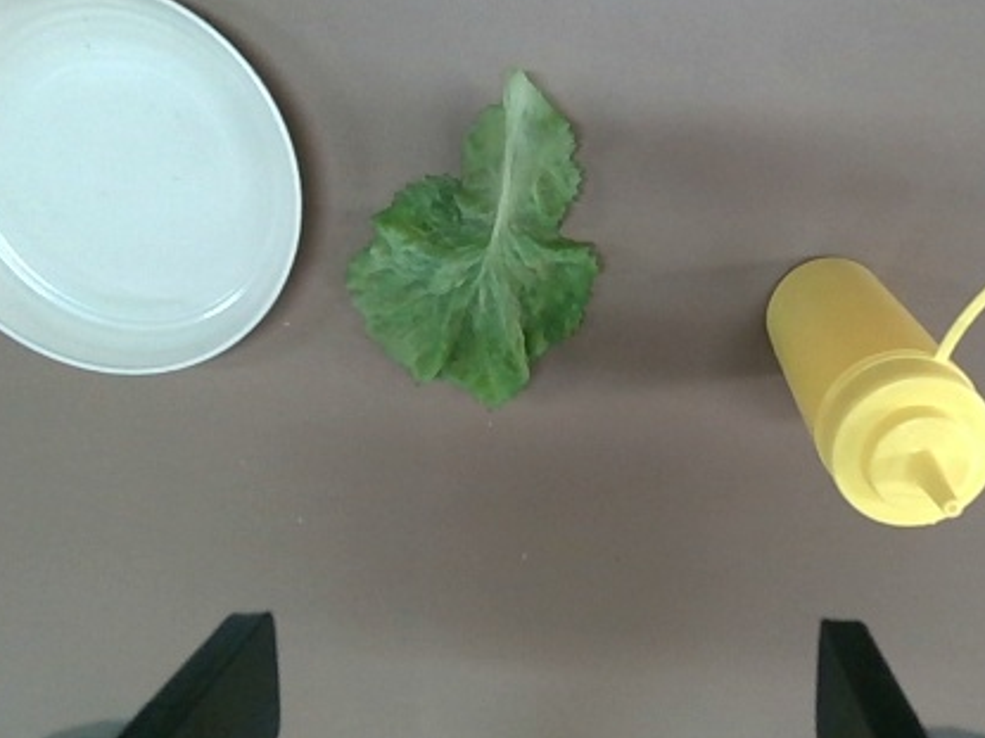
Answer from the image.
For a two-finger grasp, how wide is the leaf seen at x=466, y=285?
[a] 14.3 centimetres
[b] 8.5 centimetres
-> a
Tell me the distance from the viewpoint to the yellow bottle seen at x=905, y=433.
[a] 137.3 centimetres
[b] 282.2 centimetres
[c] 32.5 centimetres
[d] 66.8 centimetres
-> c
